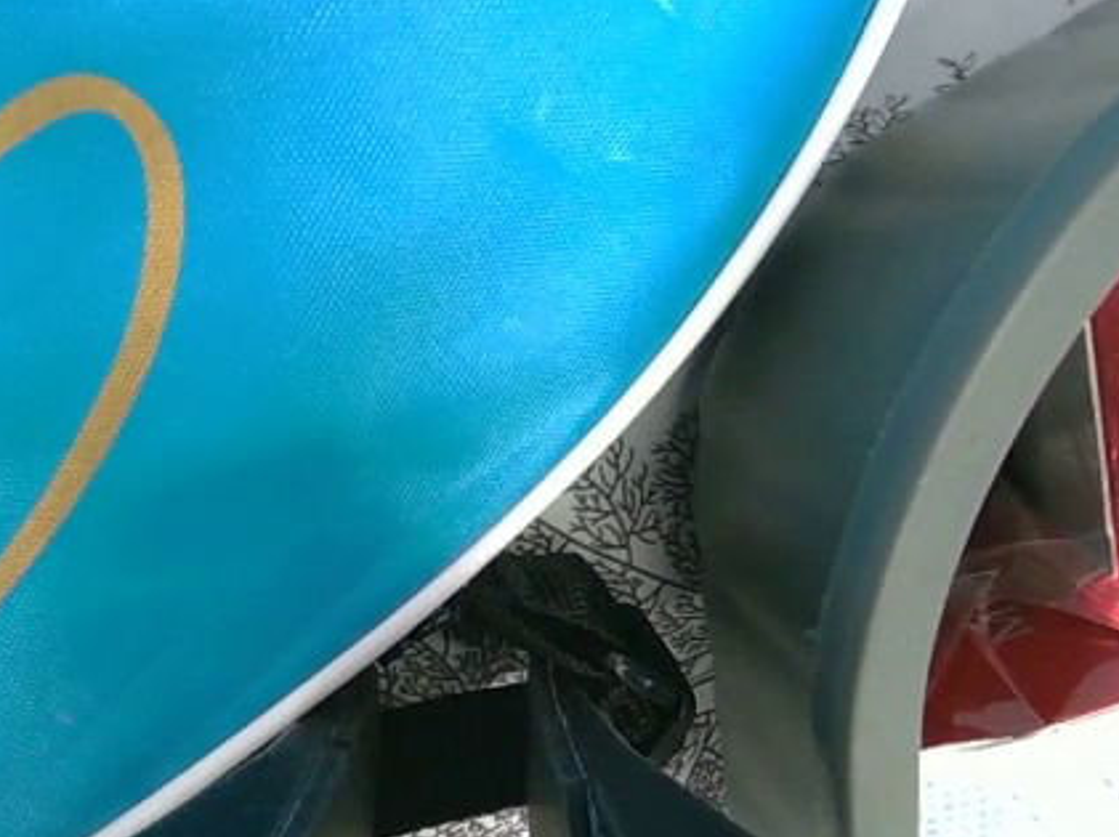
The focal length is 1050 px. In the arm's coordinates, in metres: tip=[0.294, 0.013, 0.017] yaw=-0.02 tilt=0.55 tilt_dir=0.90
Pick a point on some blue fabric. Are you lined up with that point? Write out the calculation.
Blue fabric: pixel (479, 139)
Where the gripper would land: (434, 666)
Offset right in the picture ≈ 0.000 m
Offset up in the picture ≈ 0.074 m
Picture right, in the arm's axes = (cos(yaw), sin(yaw)) = (cos(-0.02), sin(-0.02)) = (1.000, -0.020)
Picture up, in the arm's axes = (-sin(yaw), cos(yaw)) = (0.020, 1.000)
Move = offset right × picture right + offset up × picture up = 0.000 × (1.000, -0.020) + 0.074 × (0.020, 1.000) = (0.001, 0.074) m
New position = tip + move = (0.294, 0.013) + (0.001, 0.074) = (0.295, 0.087) m
Length of the move = √(0.001² + 0.074²) = 0.074 m
Lined up (within 0.02 m)? 0.074 ≥ 0.02, so no
